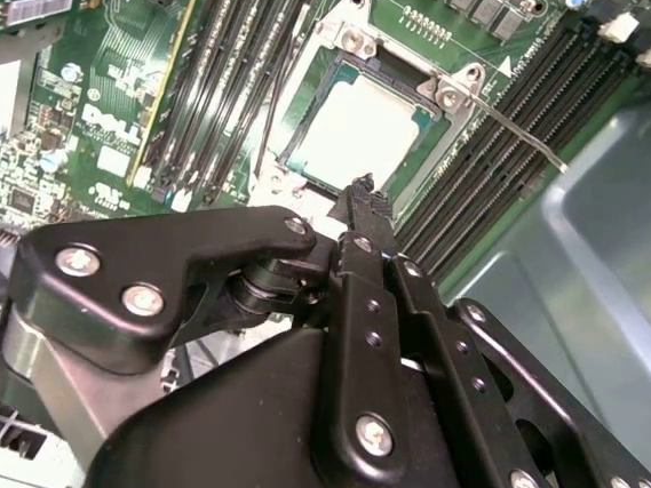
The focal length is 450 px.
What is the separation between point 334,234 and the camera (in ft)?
0.469

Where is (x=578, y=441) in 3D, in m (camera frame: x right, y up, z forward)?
(0.051, -0.040, 0.090)

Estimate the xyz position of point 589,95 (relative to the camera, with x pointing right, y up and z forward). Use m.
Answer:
(0.111, 0.062, 0.186)

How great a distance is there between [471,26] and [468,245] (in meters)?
0.104

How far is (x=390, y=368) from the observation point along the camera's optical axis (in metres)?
0.079

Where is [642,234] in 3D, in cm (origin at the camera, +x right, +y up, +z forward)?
(11.5, 0.3, 16.3)

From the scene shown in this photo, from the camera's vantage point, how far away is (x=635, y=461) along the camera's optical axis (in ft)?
0.298

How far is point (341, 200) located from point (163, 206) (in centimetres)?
11.0

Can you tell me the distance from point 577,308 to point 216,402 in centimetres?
15.4

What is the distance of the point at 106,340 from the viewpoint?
6.4cm

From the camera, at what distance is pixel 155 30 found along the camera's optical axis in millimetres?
181

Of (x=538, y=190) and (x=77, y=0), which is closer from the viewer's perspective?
(x=77, y=0)

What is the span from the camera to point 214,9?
6.79 inches

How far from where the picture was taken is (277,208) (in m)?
0.117

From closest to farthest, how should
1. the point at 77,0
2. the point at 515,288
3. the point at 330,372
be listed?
the point at 330,372, the point at 77,0, the point at 515,288

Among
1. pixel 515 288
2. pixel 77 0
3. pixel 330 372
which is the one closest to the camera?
pixel 330 372

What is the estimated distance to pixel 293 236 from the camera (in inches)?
4.34

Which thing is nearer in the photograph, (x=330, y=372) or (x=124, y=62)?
(x=330, y=372)

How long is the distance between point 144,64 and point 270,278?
5.20 inches

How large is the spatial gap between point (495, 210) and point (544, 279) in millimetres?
42

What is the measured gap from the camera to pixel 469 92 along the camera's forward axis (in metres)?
0.185

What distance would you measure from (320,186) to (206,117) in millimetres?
60

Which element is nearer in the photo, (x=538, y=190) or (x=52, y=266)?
(x=52, y=266)
